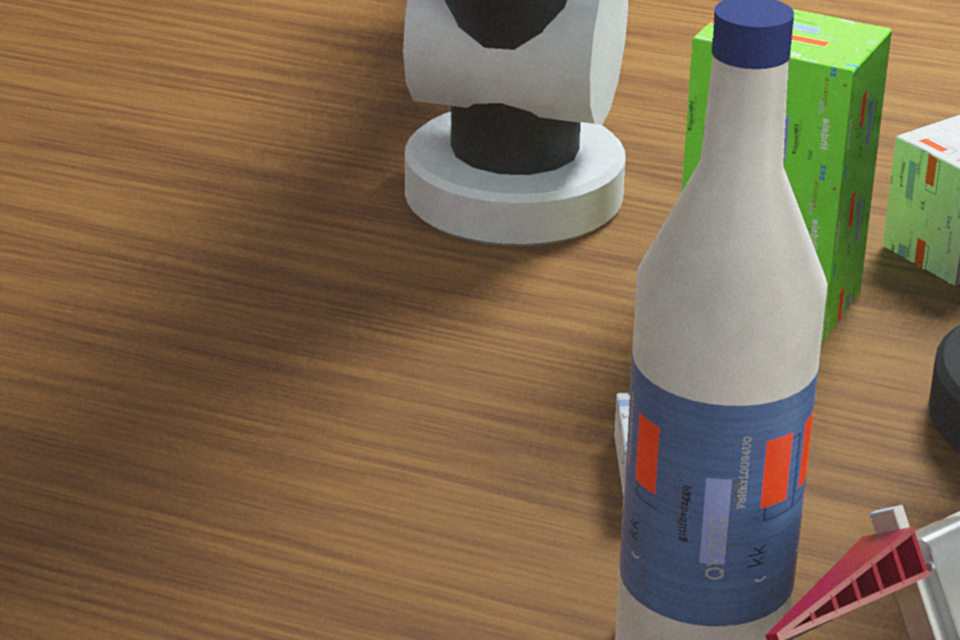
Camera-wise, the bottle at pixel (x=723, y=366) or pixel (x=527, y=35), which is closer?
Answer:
The bottle at pixel (x=723, y=366).
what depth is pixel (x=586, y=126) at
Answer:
134.9 centimetres.
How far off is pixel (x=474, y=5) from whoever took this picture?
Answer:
120.6 centimetres.
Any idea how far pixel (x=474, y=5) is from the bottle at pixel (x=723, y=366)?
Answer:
41.6 centimetres.
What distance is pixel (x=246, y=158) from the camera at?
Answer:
138.1 centimetres.
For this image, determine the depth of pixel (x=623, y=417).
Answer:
107.8 centimetres.
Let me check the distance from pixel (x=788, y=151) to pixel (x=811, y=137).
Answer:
1.6 centimetres.
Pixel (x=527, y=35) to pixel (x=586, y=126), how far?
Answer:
13.4 centimetres.
